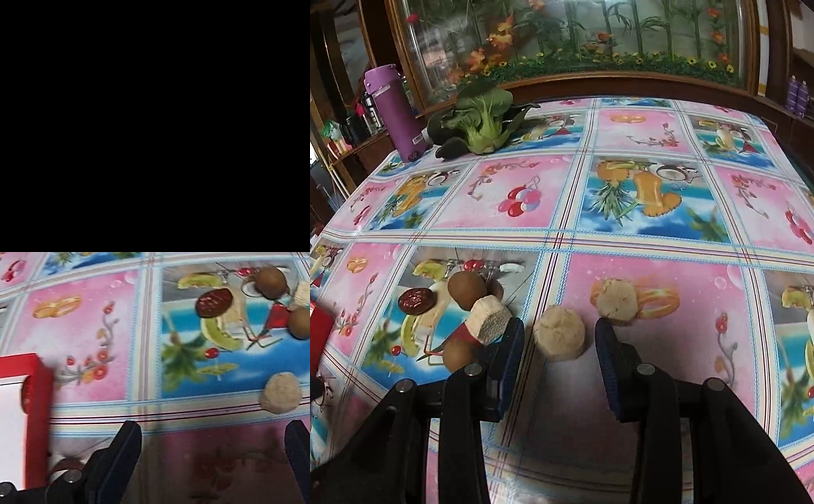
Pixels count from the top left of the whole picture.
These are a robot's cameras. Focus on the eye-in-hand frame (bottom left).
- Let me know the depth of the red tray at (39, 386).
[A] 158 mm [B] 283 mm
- [A]
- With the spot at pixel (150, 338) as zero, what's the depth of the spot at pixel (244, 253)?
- 29 mm
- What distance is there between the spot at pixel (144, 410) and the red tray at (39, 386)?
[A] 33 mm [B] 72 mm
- [B]
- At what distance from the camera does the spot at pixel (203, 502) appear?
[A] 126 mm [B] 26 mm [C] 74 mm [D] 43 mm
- [A]
